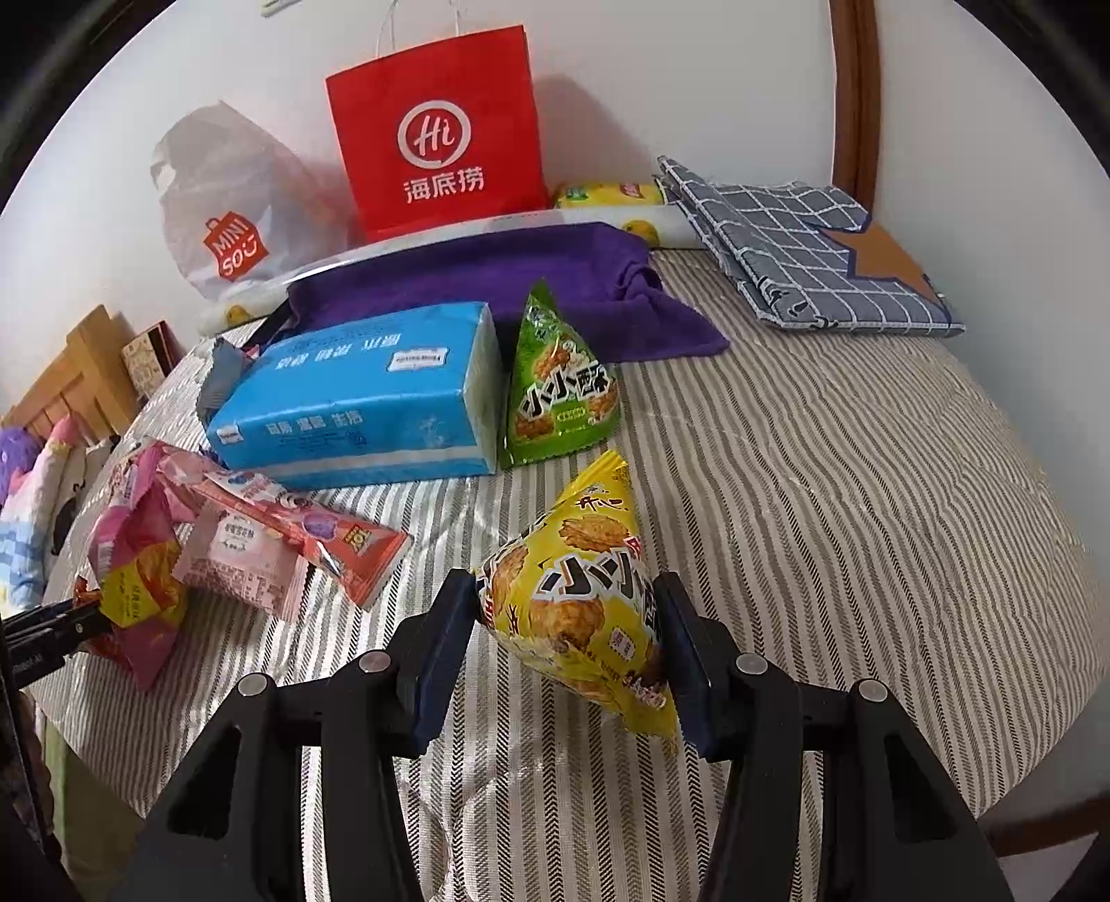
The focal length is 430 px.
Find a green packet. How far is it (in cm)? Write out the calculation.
Pixel: (564, 399)
Edge pixels: (512, 371), (616, 382)
Apparent size = sqrt((616 - 512)^2 + (382 - 371)^2) = 105 px
Actual size: about 5.2 cm
Distance = focal length * actual size / apparent size = 430 * 5.2 / 105 = 21.3 cm
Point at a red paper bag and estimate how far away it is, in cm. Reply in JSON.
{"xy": [437, 126], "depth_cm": 33.2}
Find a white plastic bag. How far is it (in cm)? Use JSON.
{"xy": [244, 211], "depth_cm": 32.4}
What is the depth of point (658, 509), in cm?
18.4
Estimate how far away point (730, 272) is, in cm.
31.4
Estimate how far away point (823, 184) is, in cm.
46.3
